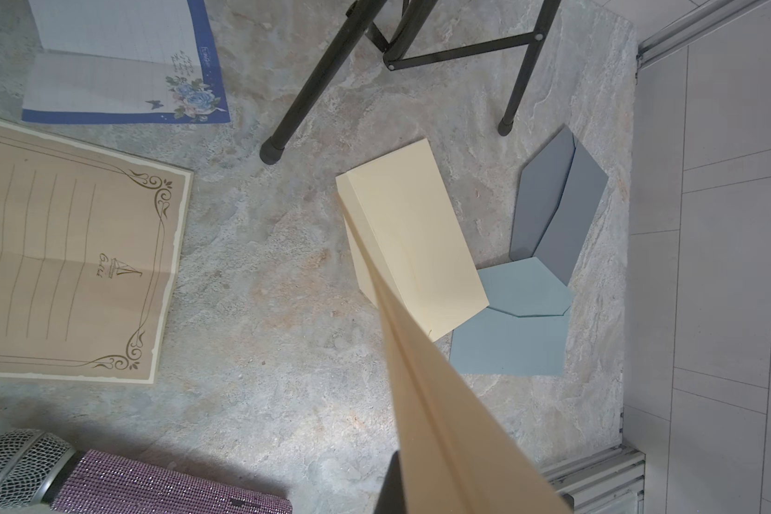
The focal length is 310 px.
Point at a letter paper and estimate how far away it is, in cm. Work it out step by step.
Position in the image: (413, 235)
Edge pixels: (373, 160), (440, 337)
Apparent size = √((440 − 373)² + (337 − 160)²) = 189 px
True size ≈ 21.9 cm
Distance from the camera = focal length × true size / apparent size = 310 × 21.9 / 189 = 35.9 cm
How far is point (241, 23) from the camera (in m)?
0.293
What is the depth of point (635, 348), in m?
0.632
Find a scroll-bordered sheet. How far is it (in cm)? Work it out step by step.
Position in the image: (72, 254)
Edge pixels: (64, 379), (92, 145)
Apparent size = √((92 − 64)² + (379 − 145)²) = 236 px
True size ≈ 18.3 cm
Distance from the camera = focal length × true size / apparent size = 310 × 18.3 / 236 = 24.0 cm
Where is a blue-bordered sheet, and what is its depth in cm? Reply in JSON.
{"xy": [120, 57], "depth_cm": 25.8}
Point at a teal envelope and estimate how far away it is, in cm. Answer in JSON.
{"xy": [516, 332], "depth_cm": 46.2}
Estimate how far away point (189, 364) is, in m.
0.293
